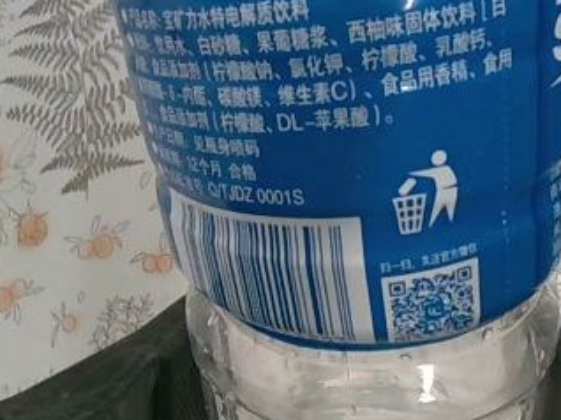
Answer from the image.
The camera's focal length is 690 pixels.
> From this vantage point, how far off is point (489, 232) (millimetres)? Roughly is fine. Answer in a sentence.
Point (489, 232) has a depth from the camera of 83 millimetres.
> i need the depth for point (9, 350)
Measure in millimetres. Roughly is fine. Answer in a sentence.
The camera is separated from point (9, 350) by 376 millimetres.
> Does point (507, 193) fall at a range of less than 100 millimetres from the camera? Reply YES or NO.
YES.
> Quick one: point (329, 41) nearer the lens than point (104, 46)? Reply YES or NO.
YES.
> how far away is point (226, 263) from the camera in this shot
Measure in millimetres. Roughly is fine. Answer in a sentence.
In this image, the depth of point (226, 263) is roughly 91 millimetres.
> distance camera point (39, 406)
Measure in millimetres. Roughly is fine. Answer in a sentence.
The depth at point (39, 406) is 86 millimetres.
> I want to know how far point (507, 193) is from point (39, 406). Measure in millimetres. Roughly is fine. Answer in a sentence.
Measured point to point, point (507, 193) and point (39, 406) are 62 millimetres apart.
